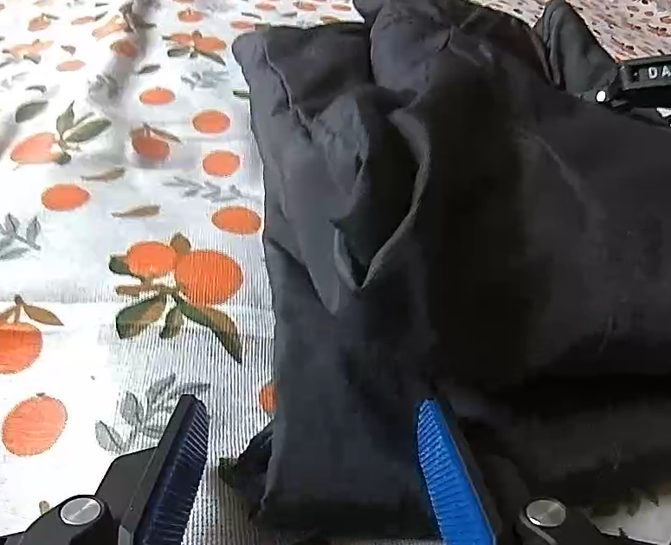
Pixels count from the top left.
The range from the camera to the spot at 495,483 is nine centimetres.
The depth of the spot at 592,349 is twelve centimetres.
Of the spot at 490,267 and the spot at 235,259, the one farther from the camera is the spot at 235,259.
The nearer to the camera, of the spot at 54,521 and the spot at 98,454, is the spot at 54,521.
